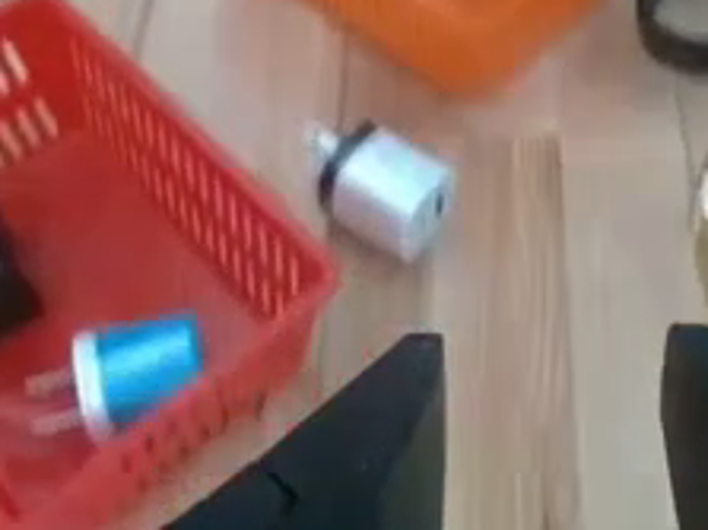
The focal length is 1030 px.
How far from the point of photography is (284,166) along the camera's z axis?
0.361 m

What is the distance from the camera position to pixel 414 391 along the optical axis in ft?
0.292

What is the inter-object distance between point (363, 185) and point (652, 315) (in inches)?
3.92

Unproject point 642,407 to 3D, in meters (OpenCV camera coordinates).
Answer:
(0.087, 0.043, 0.304)

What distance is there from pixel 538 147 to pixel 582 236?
0.129 feet

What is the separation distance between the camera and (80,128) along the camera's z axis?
1.208 feet

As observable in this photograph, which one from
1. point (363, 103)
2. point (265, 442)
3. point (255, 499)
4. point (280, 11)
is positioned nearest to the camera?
point (255, 499)

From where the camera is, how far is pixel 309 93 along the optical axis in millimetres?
378

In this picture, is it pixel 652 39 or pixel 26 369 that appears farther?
pixel 652 39

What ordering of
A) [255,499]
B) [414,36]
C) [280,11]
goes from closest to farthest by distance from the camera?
[255,499]
[414,36]
[280,11]

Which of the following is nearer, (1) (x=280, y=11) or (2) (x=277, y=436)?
(2) (x=277, y=436)

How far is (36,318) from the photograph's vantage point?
1.095ft

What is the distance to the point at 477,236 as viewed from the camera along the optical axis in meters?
0.339

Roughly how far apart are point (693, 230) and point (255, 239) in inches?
5.68

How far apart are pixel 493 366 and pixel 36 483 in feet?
0.444

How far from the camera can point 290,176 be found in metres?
0.359

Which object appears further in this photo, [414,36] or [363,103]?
[363,103]

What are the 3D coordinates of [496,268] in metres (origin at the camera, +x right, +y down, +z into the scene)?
(0.047, 0.001, 0.332)

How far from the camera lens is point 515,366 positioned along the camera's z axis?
12.38 inches

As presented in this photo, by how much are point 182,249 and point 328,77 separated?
87 mm

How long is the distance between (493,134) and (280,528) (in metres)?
0.305

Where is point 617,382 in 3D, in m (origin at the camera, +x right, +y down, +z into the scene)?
(0.080, 0.035, 0.308)

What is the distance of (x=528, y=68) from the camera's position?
376mm
